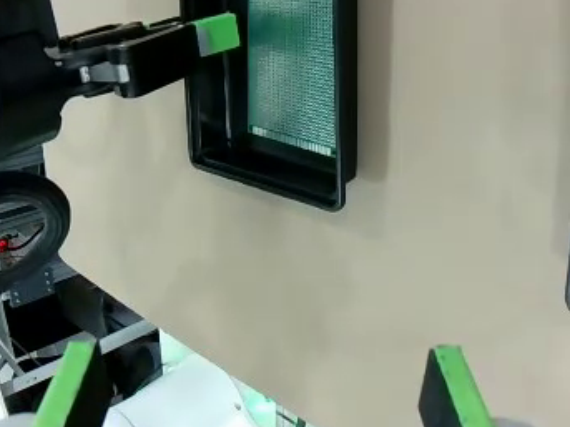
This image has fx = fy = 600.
Would you say the spot at x=137, y=298 or the spot at x=469, y=180 is farther from the camera?
Options: the spot at x=137, y=298 | the spot at x=469, y=180
the spot at x=137, y=298
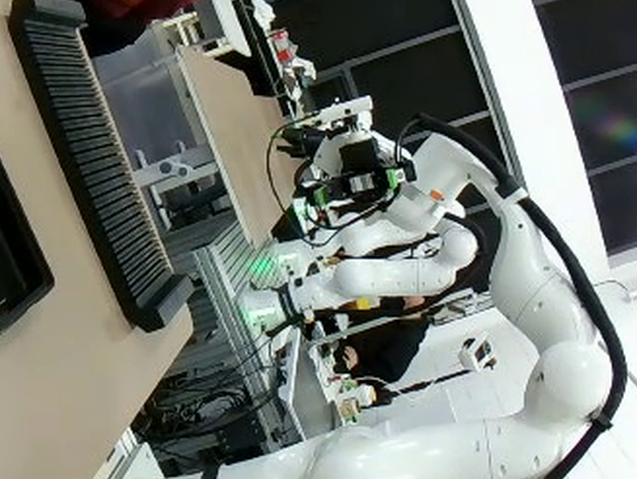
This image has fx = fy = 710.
Would you say the spot at x=104, y=162 or the spot at x=260, y=382 is farther from the camera?
Options: the spot at x=260, y=382 | the spot at x=104, y=162
the spot at x=260, y=382
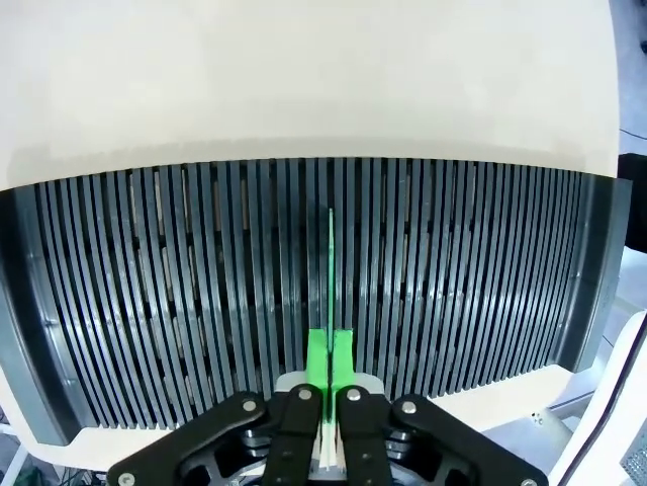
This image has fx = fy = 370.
Would you say the spot at x=44, y=301 or the spot at x=143, y=408 is farther from the camera?
Options: the spot at x=44, y=301 | the spot at x=143, y=408
the spot at x=143, y=408
